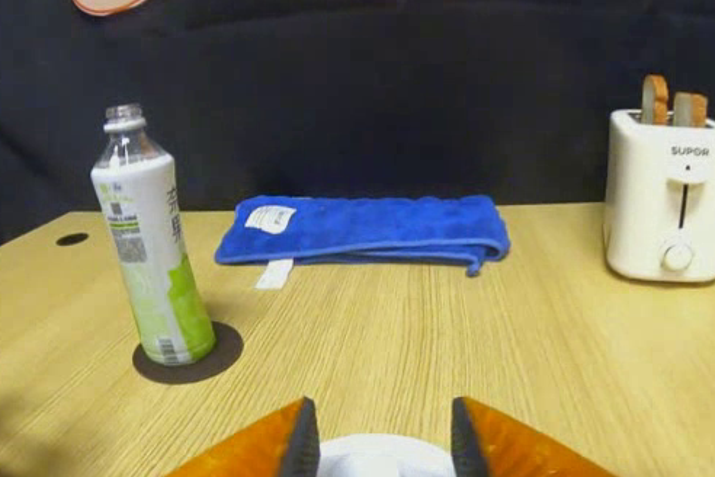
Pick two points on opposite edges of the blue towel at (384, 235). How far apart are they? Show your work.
Real size ≈ 35.0 cm
Opposite edges: (224, 235), (506, 235)
Size in pixels = 506 − 224 = 282 px
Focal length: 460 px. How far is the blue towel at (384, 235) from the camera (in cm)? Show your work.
Depth = focal length × real size / size in pixels = 460 × 35.0 / 282 = 57.1 cm
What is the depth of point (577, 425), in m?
0.226
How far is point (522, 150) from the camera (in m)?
0.618
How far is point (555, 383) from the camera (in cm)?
27.2
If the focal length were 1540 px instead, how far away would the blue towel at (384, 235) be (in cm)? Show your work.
Depth = focal length × real size / size in pixels = 1540 × 35.0 / 282 = 191.1 cm
